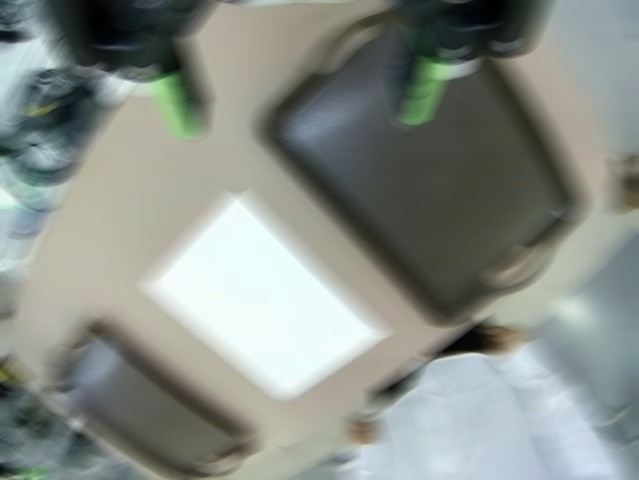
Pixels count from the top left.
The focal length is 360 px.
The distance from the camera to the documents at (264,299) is 0.51 meters.
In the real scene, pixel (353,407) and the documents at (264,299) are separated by 1.60 meters, point to point.
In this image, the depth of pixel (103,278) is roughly 0.50 meters.
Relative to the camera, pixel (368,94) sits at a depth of 0.41 meters.
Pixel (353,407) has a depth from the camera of 1.84 meters.
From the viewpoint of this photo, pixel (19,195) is 0.58 meters away.
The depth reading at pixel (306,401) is 0.58 meters.
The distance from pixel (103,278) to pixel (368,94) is 0.48 meters.
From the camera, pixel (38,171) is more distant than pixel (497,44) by 0.49 meters.
